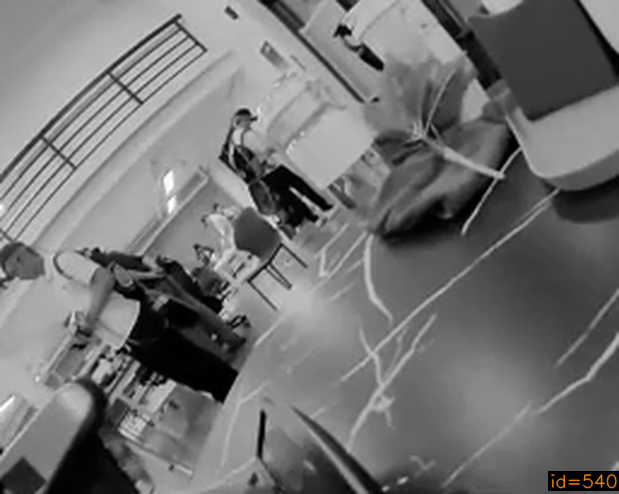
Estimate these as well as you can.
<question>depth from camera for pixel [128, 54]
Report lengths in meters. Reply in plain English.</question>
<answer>4.5 m or so.</answer>
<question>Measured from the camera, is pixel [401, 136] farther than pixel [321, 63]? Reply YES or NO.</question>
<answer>NO</answer>
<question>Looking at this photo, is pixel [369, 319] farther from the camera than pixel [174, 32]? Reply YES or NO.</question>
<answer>NO</answer>
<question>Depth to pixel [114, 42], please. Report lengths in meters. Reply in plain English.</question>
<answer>The depth is 4.4 m.</answer>
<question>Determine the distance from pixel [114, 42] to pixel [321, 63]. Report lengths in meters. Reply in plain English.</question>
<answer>My estimate is 2.7 m.</answer>
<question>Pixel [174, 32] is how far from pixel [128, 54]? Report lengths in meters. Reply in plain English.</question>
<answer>Around 0.7 m.</answer>
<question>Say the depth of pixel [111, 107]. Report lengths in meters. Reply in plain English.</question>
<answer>4.5 m from the camera.</answer>
